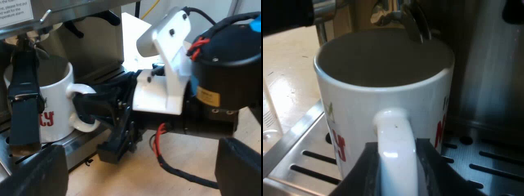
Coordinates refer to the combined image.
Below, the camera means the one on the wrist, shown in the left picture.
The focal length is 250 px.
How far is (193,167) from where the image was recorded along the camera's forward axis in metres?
0.40

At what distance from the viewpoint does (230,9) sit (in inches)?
47.37

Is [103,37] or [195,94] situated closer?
[195,94]

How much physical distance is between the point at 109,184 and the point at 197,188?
131mm

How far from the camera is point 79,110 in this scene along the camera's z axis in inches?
12.25

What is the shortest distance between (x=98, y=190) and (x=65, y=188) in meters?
0.26

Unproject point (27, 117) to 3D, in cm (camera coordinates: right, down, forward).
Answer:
(-8.1, 1.0, 19.0)

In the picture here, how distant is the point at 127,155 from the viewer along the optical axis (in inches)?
16.05

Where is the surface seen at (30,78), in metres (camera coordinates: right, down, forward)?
(-0.091, -0.023, 0.220)

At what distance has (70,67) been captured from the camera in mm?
322

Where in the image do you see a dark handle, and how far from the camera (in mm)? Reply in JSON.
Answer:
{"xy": [24, 102], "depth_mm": 201}

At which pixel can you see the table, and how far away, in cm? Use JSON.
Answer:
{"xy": [134, 179], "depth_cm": 37.6}

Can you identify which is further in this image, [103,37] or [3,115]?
[103,37]

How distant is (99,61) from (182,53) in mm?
260

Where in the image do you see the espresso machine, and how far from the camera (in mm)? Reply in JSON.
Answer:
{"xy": [97, 45], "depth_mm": 446}

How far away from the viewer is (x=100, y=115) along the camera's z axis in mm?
293

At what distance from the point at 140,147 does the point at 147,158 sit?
0.082 feet

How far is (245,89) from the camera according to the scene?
19.4 cm

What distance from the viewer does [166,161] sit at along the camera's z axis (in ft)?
1.33

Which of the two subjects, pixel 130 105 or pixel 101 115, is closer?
pixel 130 105
